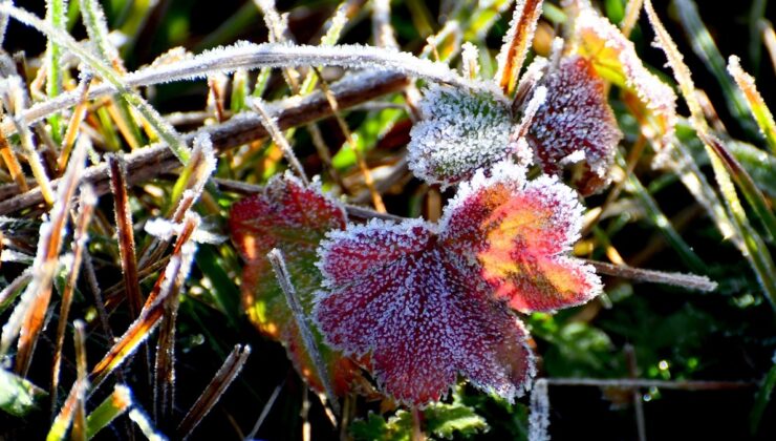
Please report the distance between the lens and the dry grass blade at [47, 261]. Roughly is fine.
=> 7 inches
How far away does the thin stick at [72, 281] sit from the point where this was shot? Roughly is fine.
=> 7 inches
